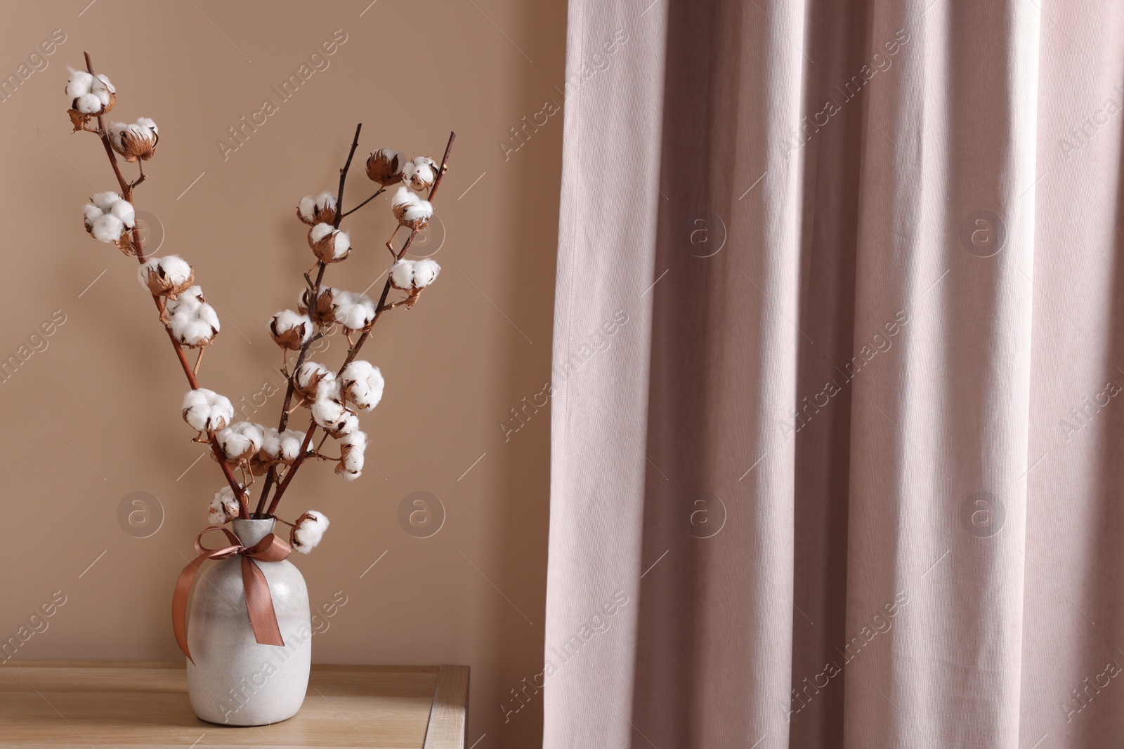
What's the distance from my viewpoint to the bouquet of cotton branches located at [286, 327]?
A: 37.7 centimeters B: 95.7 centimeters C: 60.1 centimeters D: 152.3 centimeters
B
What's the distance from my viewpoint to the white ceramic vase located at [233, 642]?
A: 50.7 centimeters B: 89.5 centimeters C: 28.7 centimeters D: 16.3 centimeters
B
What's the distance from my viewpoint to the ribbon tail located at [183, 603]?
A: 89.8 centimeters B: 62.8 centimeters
A
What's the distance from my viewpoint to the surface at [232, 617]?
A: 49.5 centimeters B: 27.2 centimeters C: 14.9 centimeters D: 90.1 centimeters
D
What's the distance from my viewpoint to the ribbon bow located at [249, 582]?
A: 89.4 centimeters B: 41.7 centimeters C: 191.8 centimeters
A
